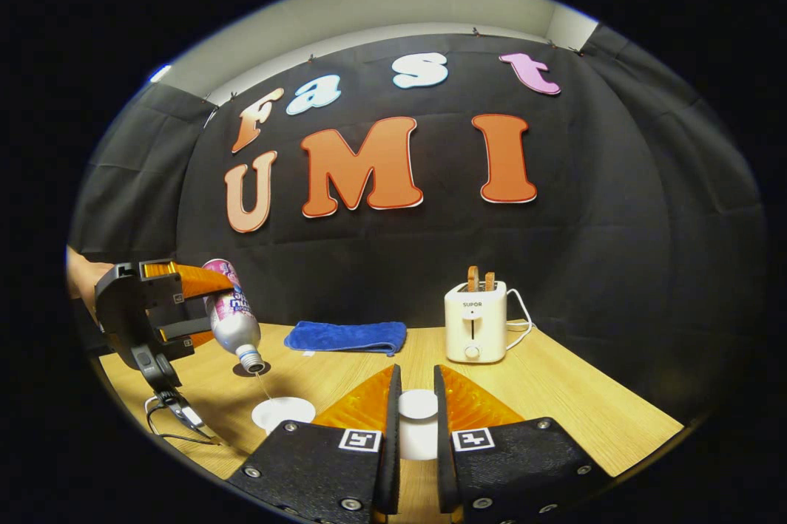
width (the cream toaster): 4.6 in
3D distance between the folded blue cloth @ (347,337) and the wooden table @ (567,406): 21.8 in
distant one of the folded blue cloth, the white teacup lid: the folded blue cloth
